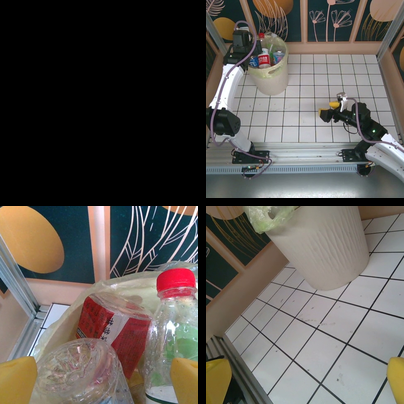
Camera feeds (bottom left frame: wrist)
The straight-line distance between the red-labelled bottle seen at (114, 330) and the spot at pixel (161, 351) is 4.1 cm.
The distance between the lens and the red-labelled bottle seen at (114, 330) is 13.9 cm.
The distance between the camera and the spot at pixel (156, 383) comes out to 12.0 cm.
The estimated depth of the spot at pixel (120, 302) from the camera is 17.2 cm.
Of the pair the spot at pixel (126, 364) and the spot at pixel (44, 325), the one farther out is the spot at pixel (44, 325).
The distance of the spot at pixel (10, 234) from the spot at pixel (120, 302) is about 34.3 cm.
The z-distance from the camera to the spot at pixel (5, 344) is 47.3 cm.
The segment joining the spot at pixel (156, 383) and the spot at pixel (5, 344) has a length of 47.5 cm.
